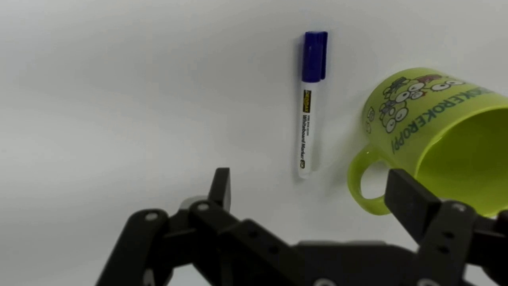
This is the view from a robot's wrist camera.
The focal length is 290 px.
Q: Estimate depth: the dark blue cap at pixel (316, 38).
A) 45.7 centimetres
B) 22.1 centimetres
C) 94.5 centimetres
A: B
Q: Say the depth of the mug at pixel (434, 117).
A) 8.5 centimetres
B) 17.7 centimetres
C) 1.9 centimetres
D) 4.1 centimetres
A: B
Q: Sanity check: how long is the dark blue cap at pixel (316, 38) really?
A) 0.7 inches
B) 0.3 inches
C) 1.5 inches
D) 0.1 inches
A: C
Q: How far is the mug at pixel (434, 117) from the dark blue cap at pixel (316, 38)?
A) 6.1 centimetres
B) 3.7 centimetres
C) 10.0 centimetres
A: C
